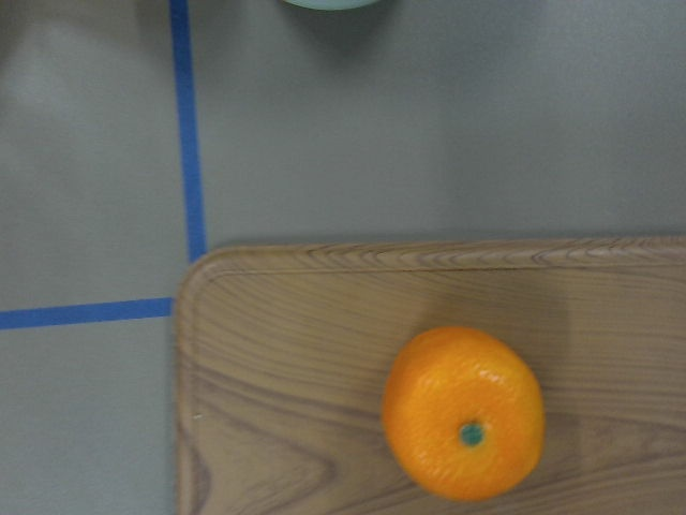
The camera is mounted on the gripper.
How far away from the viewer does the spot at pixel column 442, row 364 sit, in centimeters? Its depth is about 21.1 centimeters.
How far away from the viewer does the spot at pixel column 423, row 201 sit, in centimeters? Its depth is about 26.9 centimeters.
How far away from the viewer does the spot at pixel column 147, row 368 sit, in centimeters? Its depth is about 27.0 centimeters.
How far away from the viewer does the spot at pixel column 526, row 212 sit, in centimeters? Its depth is about 26.8 centimeters.
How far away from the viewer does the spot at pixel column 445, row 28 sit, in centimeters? Its depth is about 26.9 centimeters.
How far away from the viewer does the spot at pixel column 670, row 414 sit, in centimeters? Its depth is about 25.3 centimeters.
